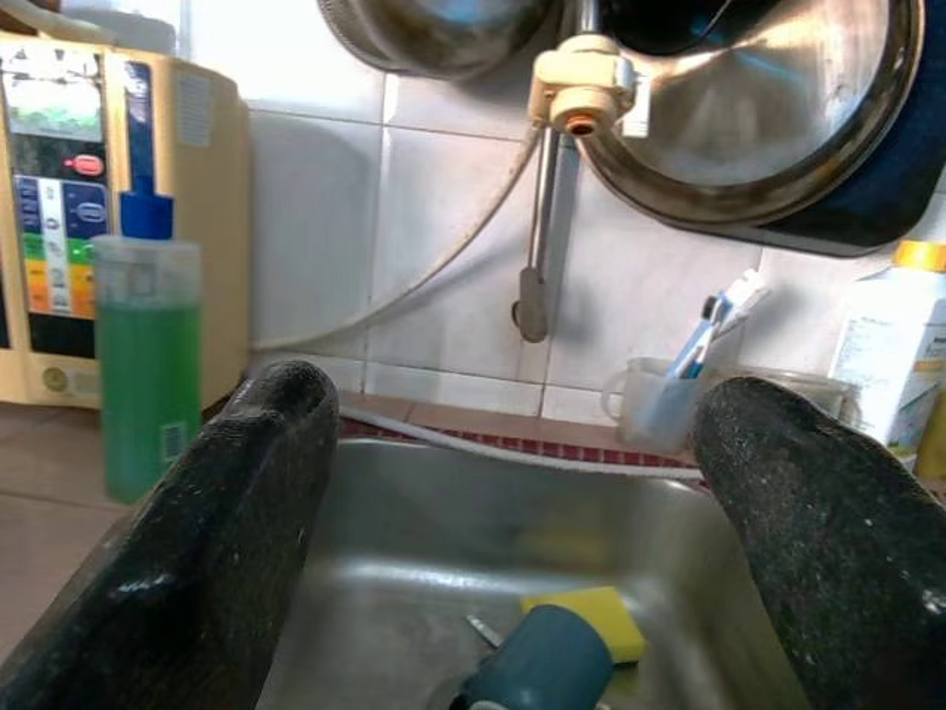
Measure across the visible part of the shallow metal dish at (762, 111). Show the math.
Real size ≈ 15.2 cm
Edge pixels: (738, 34), (794, 211)
Apparent size = √((794 - 738)² + (211 - 34)²) = 186 px
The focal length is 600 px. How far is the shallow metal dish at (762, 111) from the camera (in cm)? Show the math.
Depth = focal length × real size / apparent size = 600 × 15.2 / 186 = 49.0 cm
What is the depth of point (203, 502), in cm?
6.3
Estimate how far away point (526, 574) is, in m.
0.579
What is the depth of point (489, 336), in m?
0.619
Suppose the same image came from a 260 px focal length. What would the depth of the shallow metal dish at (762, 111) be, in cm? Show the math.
Depth = focal length × real size / apparent size = 260 × 15.2 / 186 = 21.2 cm
